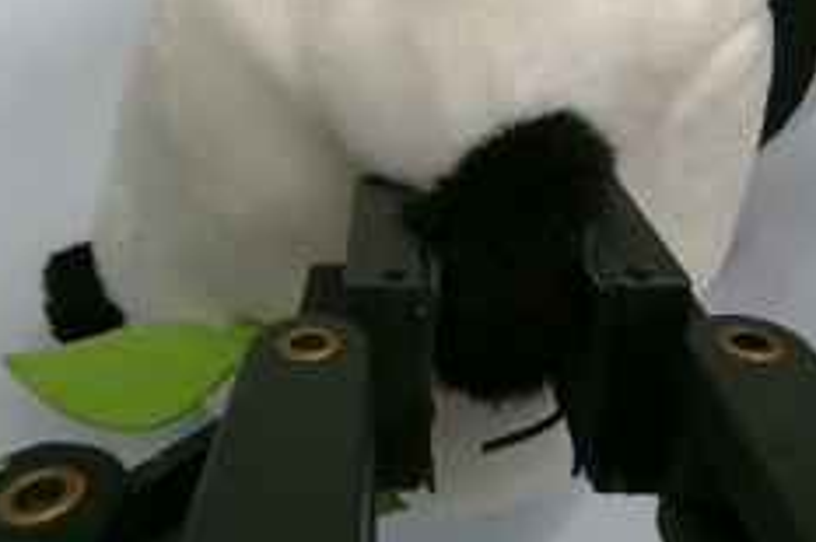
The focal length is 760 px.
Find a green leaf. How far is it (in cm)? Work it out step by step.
Location: (134, 372)
Edge pixels: (130, 327), (134, 428)
Span in the image = √((134 − 130)² + (428 − 327)²) = 101 px
Real span ≈ 1.8 cm
Distance = focal length × real span ÷ span in the image = 760 × 1.8 ÷ 101 = 13.5 cm
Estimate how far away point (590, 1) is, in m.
0.112
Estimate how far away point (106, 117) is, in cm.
20.9
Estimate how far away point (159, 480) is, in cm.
6.5
